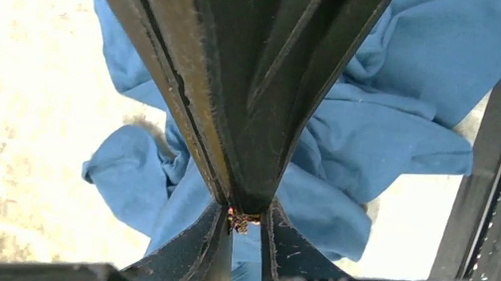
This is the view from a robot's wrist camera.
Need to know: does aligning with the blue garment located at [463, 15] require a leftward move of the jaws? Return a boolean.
false

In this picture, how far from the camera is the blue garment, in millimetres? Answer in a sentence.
The range from the camera to the blue garment is 333 mm.

